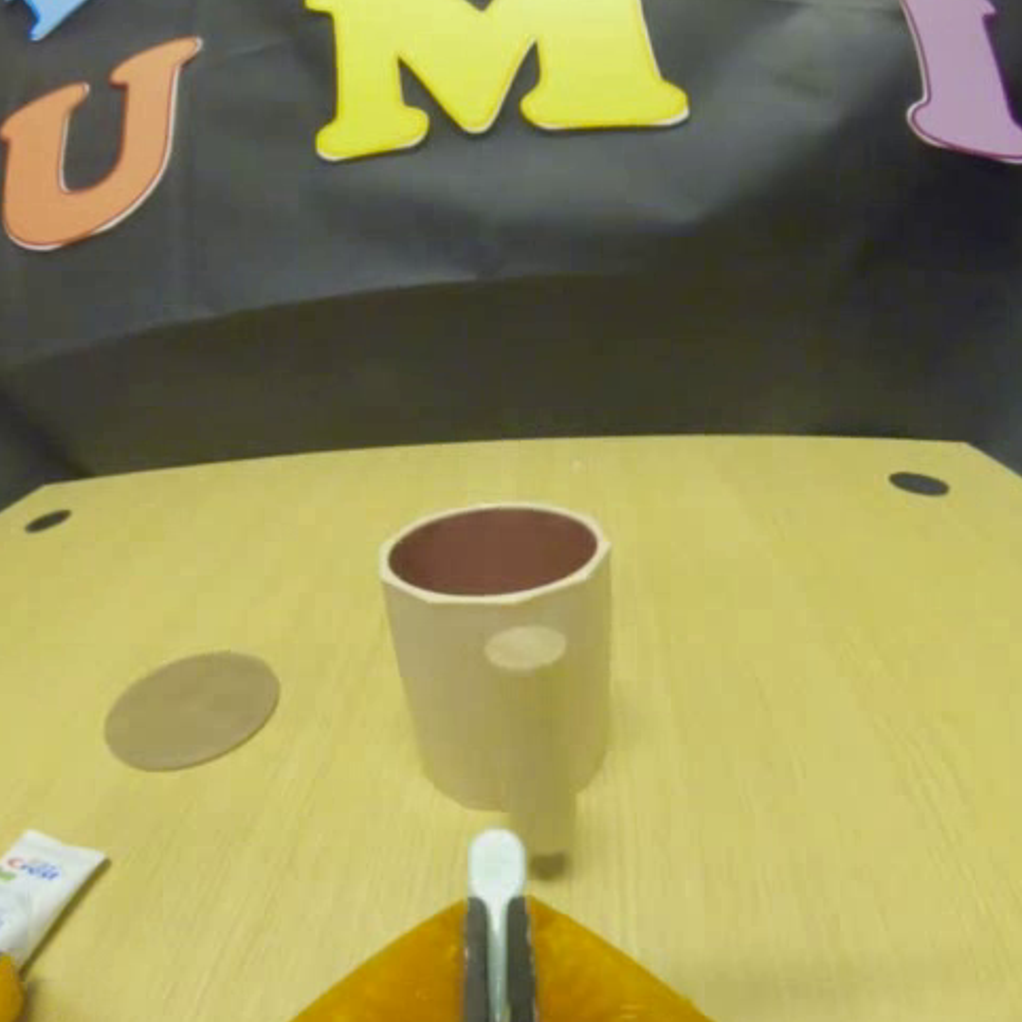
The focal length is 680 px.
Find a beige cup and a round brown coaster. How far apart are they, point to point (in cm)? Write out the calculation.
Beige cup: at (496, 574), depth ≈ 26.4 cm
Round brown coaster: at (195, 705), depth ≈ 31.1 cm
Difference across the image ≈ 16.6 cm
Depth difference = 31.1 - 26.4 = 4.7 cm
Distance = sqrt(difference across the image^2 + depth difference^2) = sqrt(16.6^2 + 4.7^2) = 17.3 cm
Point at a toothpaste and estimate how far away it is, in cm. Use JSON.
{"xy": [7, 913], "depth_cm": 16.8}
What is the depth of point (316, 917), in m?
0.202
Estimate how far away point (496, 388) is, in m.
0.617
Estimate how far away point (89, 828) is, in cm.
23.7
